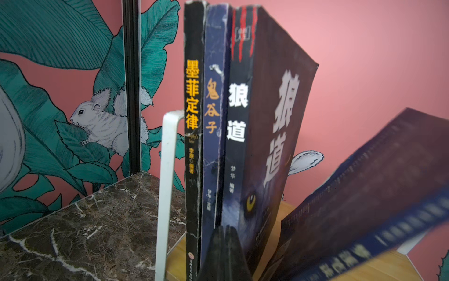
Judging by the photo, is the black book near (192, 200) more to the left or more to the right than the dark book near (273, 69)? Answer: Left
To reach the navy book near (219, 18), which is stationary, would the black book near (192, 200) move closer to the camera or farther from the camera? Answer: Closer
To drag the navy book near (219, 18) across to the dark book near (273, 69), does it go up or down in the image? Answer: Down
